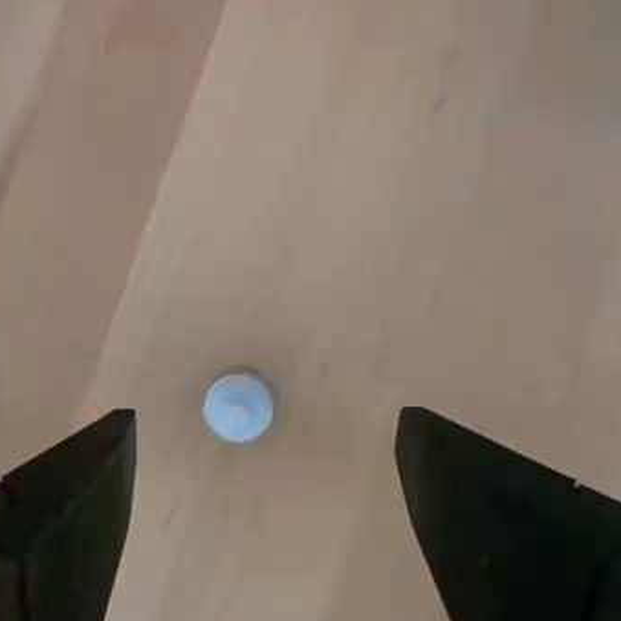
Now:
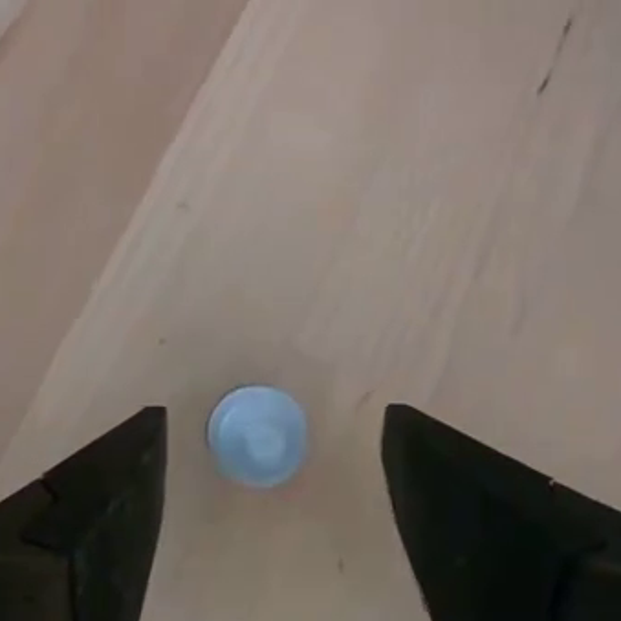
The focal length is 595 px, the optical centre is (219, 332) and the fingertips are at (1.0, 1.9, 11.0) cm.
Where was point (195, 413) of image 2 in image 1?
[196, 393]
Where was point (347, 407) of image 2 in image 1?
[310, 377]
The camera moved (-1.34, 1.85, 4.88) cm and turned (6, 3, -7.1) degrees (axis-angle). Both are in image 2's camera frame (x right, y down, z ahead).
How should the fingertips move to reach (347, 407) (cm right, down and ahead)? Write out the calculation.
In image 1: (310, 377)
Lens distortion: small
Corrected for the turn = (310, 377) rotated by (-6, -3, 7.1) degrees = (269, 449)
Parallax in x = 269 − 347 = -78 px
Pixels from centre = 269 − 219 = 50 px
Depth = (focal length × move right − pixels from centre × move ahead) ÷ parallax = (595 × (-1.34) − 50 × 4.88) ÷ (-78) = (-797.3 − 244) ÷ (-78) = -1041.3 ÷ (-78) = 13.3 cm
Right of the camera = (x − centre x) × depth ÷ focal length = (347 − 219) × 13.3 ÷ 595 = 2.9 cm
Down from the camera = (y − centre y) × depth ÷ focal length = (407 − 332) × 13.3 ÷ 595 = 1.7 cm
From the fingertips = (right, down, depth) − fingertips = (2.9, 1.7, 13.3) − (1.0, 1.9, 11.0) = (1.9, -0.2, 2.3) cm
Is that point where the fingertips would close? no
